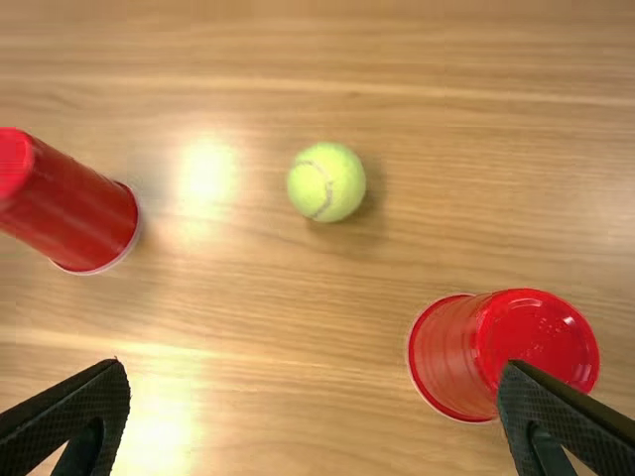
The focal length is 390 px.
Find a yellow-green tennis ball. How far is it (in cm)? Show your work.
Location: (325, 182)
Opposite edges: (309, 147), (345, 219)
Size in the image = sqrt((345 - 309)^2 + (219 - 147)^2) = 80 px
Real size ≈ 6.5 cm
Distance = focal length * real size / size in the image = 390 * 6.5 / 80 = 31.7 cm
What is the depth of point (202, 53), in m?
0.42
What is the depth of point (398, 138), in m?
0.37
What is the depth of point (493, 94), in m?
0.38
